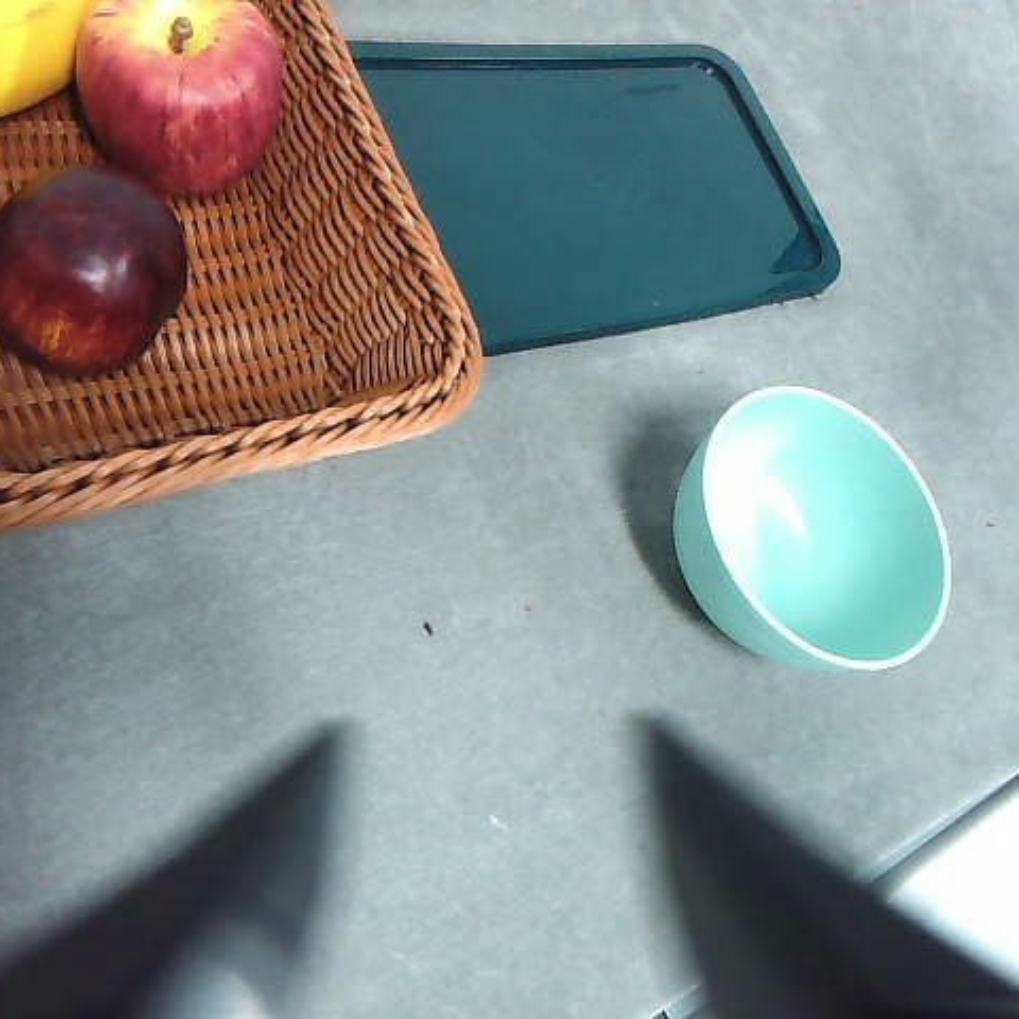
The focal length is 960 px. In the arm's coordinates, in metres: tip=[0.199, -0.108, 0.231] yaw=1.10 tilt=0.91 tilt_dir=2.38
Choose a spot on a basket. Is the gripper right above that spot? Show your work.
Basket: at (228, 383)
Spot straight below the gripper: (256, 920)
Offset right in the image ≈ -0.035 m
Offset up in the image ≈ 0.181 m
Image right, in the arm's axes = (cos(yaw), sin(yaw)) = (cos(1.10), sin(1.10)) = (0.454, 0.891)
Image up, in the arm's axes = (-sin(yaw), cos(yaw)) = (-0.891, 0.454)
Move = offset right · image right + offset up · image up = -0.035 · (0.454, 0.891) + 0.181 · (-0.891, 0.454) = (-0.177, 0.051) m
Goal = tip + move = (0.199, -0.108) + (-0.177, 0.051) = (0.022, -0.057) m
Distance to move = √((-0.177)² + 0.051²) = 0.184 m
Lined up (within 0.02 m)? 0.184 ≥ 0.02, so no
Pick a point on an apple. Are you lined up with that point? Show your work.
Apple: at (185, 90)
Spot straight below the gripper: (256, 920)
Offset right in the image ≈ -0.065 m
Offset up in the image ≈ 0.244 m
Image right, in the arm's axes = (cos(yaw), sin(yaw)) = (cos(1.10), sin(1.10)) = (0.454, 0.891)
Image up, in the arm's axes = (-sin(yaw), cos(yaw)) = (-0.891, 0.454)
Move = offset right · image right + offset up · image up = -0.065 · (0.454, 0.891) + 0.244 · (-0.891, 0.454) = (-0.247, 0.053) m
Goal = tip + move = (0.199, -0.108) + (-0.247, 0.053) = (-0.048, -0.055) m
Distance to move = √((-0.247)² + 0.053²) = 0.253 m
Lined up (within 0.02 m)? 0.253 ≥ 0.02, so no
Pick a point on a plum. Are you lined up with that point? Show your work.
Plum: at (79, 268)
Spot straight below the gripper: (256, 920)
Offset right in the image ≈ -0.084 m
Offset up in the image ≈ 0.172 m
Image right, in the arm's axes = (cos(yaw), sin(yaw)) = (cos(1.10), sin(1.10)) = (0.454, 0.891)
Image up, in the arm's axes = (-sin(yaw), cos(yaw)) = (-0.891, 0.454)
Move = offset right · image right + offset up · image up = -0.084 · (0.454, 0.891) + 0.172 · (-0.891, 0.454) = (-0.191, 0.003) m
Goal = tip + move = (0.199, -0.108) + (-0.191, 0.003) = (0.008, -0.105) m
Distance to move = √((-0.191)² + 0.003²) = 0.191 m
Lined up (within 0.02 m)? 0.191 ≥ 0.02, so no
